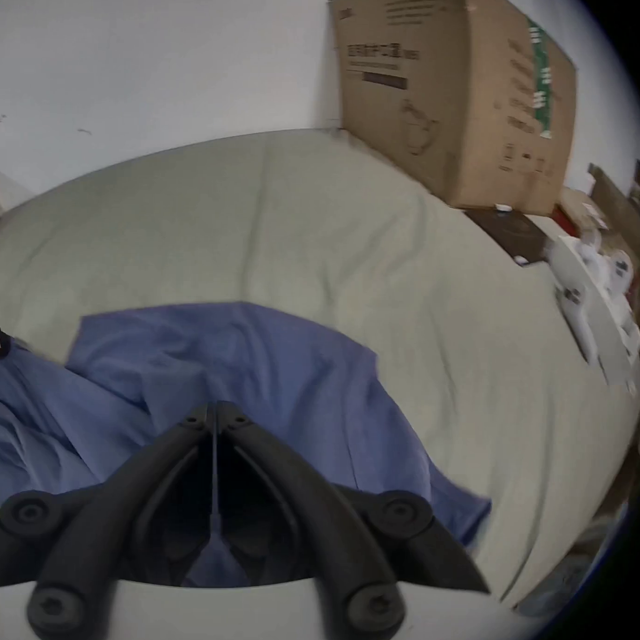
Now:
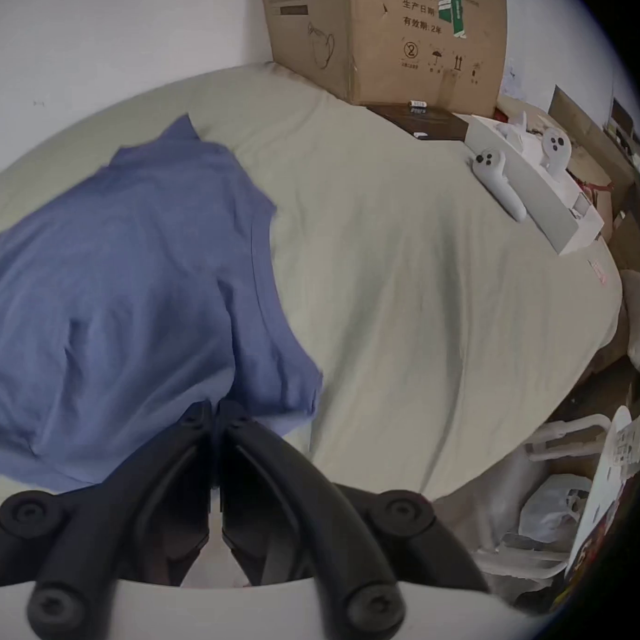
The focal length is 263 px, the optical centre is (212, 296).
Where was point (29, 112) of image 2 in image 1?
[74, 139]
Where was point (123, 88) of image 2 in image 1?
[182, 133]
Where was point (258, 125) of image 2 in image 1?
[370, 226]
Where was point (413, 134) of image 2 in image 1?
[514, 259]
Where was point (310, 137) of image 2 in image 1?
[432, 258]
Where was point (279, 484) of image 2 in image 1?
on the gripper
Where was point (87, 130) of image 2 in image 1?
[139, 177]
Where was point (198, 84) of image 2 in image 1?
[270, 147]
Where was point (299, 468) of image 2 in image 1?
on the gripper
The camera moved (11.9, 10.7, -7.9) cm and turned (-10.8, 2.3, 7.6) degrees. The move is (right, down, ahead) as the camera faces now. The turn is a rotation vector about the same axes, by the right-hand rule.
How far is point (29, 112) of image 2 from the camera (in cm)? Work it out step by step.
In image 1: (74, 139)
Lens distortion: too large to triangulate
Depth ≈ 72.7 cm
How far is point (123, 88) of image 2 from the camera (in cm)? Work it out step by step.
In image 1: (182, 133)
Lens distortion: too large to triangulate
Depth ≈ 75.8 cm
